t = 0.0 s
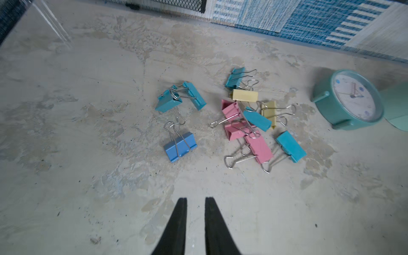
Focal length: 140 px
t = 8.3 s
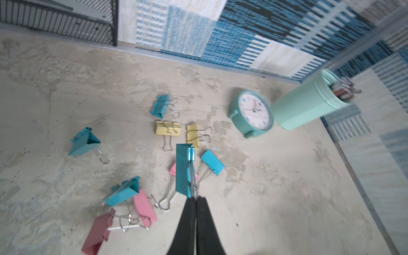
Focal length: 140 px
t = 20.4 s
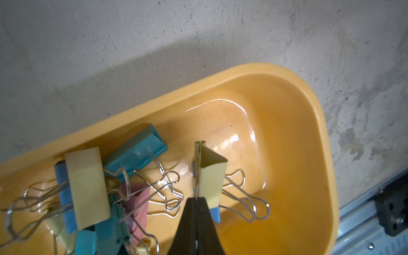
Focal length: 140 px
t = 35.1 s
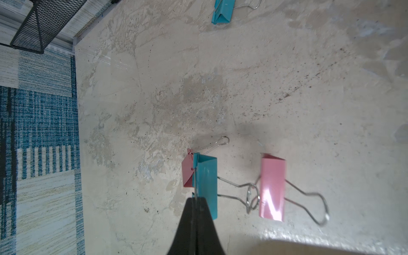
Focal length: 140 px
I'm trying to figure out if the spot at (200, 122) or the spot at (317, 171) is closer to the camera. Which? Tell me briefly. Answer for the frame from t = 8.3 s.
The spot at (200, 122) is nearer the lens.
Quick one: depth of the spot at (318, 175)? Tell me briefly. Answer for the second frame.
Close to 0.443 metres.
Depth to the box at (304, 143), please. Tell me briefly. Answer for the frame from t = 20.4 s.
About 0.107 metres.
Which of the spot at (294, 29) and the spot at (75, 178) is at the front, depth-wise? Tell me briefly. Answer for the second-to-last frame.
the spot at (75, 178)
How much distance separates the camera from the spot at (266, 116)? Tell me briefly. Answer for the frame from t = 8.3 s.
It's 0.403 metres away.
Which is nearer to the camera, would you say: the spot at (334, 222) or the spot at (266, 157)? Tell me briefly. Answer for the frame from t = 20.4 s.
The spot at (334, 222) is the nearer one.
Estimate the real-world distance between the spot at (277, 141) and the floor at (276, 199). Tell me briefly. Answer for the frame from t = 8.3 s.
Somewhere around 0.155 metres.
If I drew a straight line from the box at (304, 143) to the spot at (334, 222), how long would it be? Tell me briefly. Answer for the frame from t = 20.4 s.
Looks like 0.056 metres.
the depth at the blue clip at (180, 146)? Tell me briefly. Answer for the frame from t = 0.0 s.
Maybe 0.231 metres.
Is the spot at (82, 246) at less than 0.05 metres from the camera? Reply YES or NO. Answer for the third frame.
NO.
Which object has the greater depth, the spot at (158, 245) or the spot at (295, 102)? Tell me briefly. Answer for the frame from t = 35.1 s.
The spot at (158, 245) is further away.
